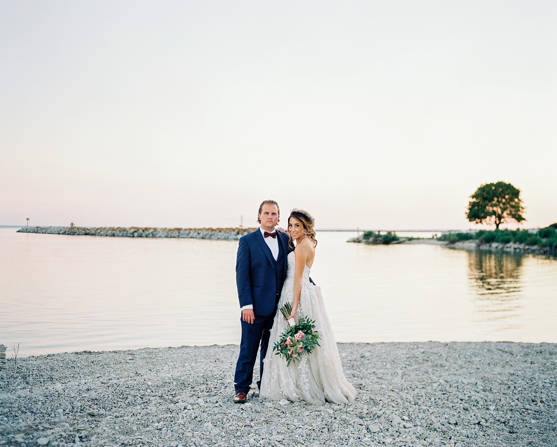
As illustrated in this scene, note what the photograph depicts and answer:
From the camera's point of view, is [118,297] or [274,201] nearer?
[274,201]

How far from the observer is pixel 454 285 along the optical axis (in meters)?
16.0

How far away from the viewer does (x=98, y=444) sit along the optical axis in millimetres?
3154

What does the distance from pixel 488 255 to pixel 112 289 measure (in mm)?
30412

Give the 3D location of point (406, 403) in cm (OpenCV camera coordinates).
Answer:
(143, 201, 445)

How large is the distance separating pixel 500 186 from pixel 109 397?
187ft

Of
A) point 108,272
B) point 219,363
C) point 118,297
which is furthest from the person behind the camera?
point 108,272

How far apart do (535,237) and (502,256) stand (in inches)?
369

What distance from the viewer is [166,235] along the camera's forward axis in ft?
172

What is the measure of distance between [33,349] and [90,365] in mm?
1853

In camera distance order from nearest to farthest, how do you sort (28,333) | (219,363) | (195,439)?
(195,439)
(219,363)
(28,333)

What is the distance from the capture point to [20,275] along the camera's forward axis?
15.0 metres

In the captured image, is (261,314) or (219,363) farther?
(219,363)

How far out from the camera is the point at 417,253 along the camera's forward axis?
114 ft

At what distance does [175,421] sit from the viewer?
144 inches

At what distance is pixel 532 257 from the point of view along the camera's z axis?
30.2m

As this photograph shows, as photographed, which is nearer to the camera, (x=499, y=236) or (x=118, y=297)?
(x=118, y=297)

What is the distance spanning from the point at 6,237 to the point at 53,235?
20.9 ft

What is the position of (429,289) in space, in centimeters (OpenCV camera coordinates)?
(572, 250, 1506)

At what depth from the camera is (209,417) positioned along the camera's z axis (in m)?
3.76

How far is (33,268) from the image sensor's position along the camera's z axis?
684 inches

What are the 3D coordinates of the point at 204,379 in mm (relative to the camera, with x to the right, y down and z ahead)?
(-917, 1947, 4957)

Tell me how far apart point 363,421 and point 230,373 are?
2.07 metres
